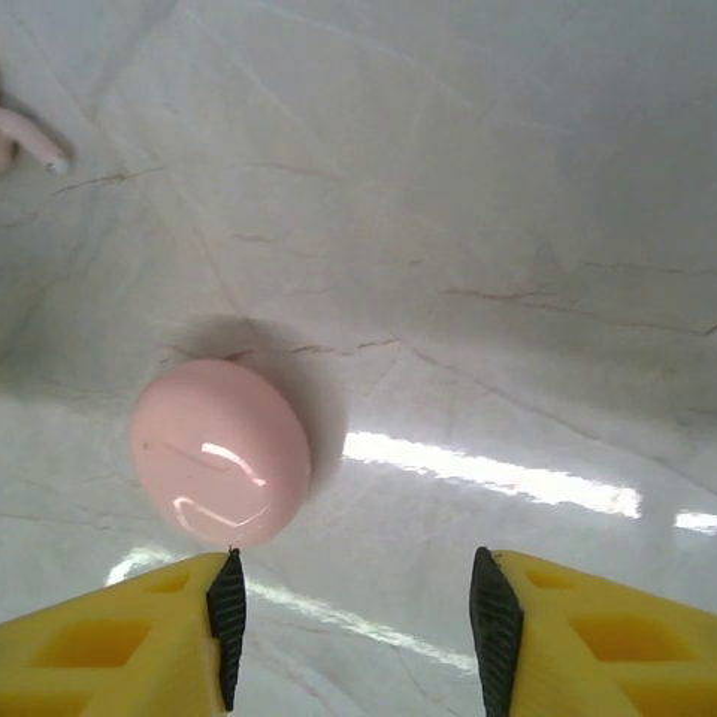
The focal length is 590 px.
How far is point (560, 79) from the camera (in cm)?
10.3
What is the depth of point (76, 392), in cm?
18.0
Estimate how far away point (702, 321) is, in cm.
10.5
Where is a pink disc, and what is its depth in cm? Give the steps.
Location: (220, 441)
Opposite edges: (166, 372), (276, 532)
Apparent size = √((276 − 166)² + (532 − 372)²) = 194 px
True size ≈ 4.7 cm
Depth = focal length × true size / apparent size = 590 × 4.7 / 194 = 14.3 cm
